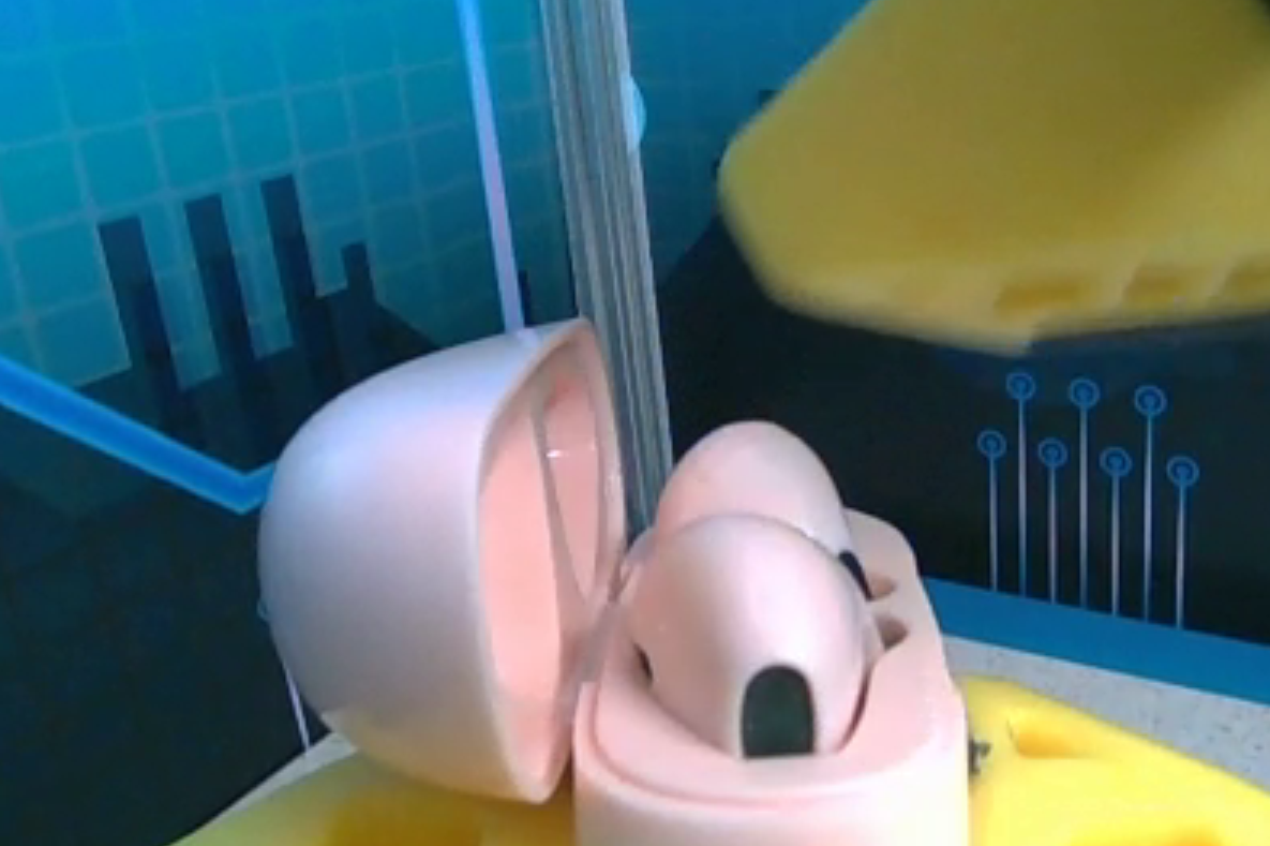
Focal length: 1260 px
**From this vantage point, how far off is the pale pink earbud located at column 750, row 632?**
Approx. 5.9 centimeters.

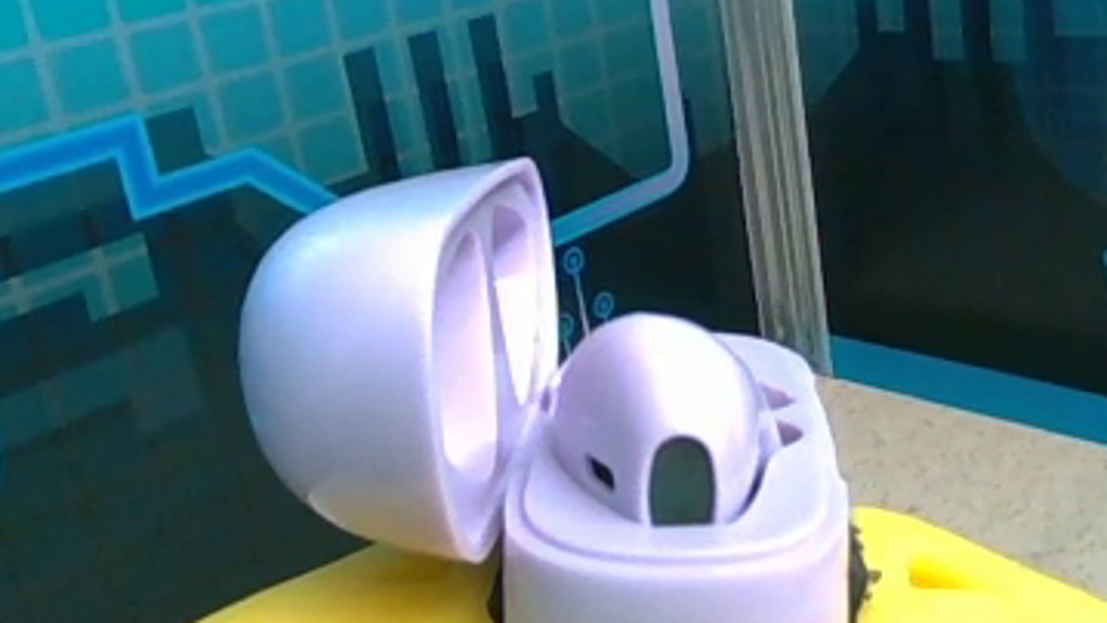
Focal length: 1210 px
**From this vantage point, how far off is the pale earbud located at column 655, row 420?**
Approx. 6.4 centimeters.

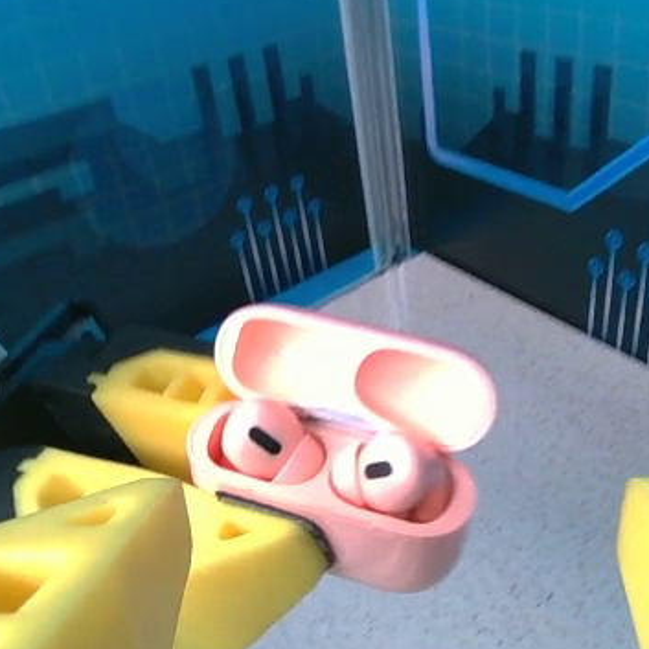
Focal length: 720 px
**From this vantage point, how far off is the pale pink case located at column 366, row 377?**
Approx. 15.1 centimeters.

